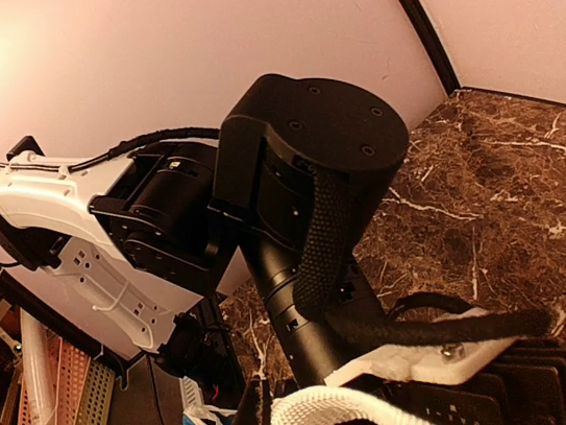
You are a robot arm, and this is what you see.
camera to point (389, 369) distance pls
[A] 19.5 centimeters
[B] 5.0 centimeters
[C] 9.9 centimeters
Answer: [C]
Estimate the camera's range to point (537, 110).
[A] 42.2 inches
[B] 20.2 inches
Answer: [B]
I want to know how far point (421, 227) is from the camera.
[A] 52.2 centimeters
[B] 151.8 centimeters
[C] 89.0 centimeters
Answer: [A]
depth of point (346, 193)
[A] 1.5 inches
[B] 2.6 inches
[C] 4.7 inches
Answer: [C]
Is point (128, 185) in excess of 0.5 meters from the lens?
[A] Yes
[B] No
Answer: [B]
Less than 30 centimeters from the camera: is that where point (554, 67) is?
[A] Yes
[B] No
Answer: [B]
